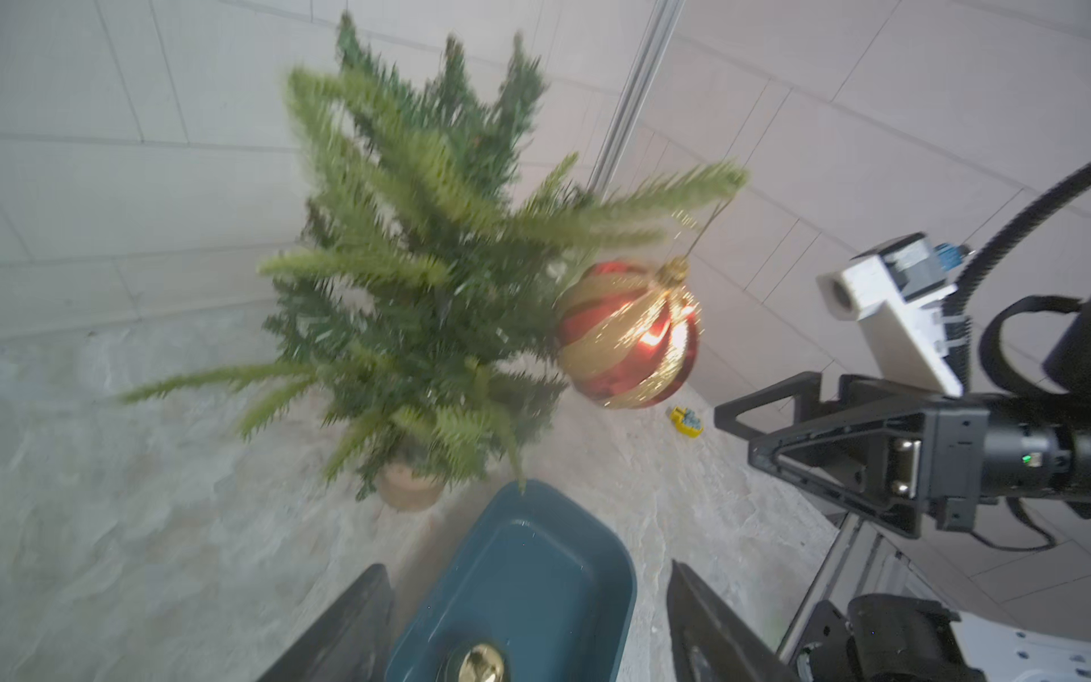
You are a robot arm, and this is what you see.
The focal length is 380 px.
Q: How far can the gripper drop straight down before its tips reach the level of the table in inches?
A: 12.7 in
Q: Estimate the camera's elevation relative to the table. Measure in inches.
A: 16.5 in
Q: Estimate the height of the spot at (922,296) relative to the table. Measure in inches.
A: 14.5 in
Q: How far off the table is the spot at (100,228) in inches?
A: 3.6 in
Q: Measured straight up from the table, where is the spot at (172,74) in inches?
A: 9.8 in
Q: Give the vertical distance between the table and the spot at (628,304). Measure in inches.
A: 13.1 in
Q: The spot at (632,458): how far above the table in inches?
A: 0.0 in
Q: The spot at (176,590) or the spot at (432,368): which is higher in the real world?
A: the spot at (432,368)
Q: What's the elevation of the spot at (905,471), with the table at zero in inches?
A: 12.3 in
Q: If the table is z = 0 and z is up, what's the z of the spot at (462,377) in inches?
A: 9.9 in
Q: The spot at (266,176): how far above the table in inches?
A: 6.0 in
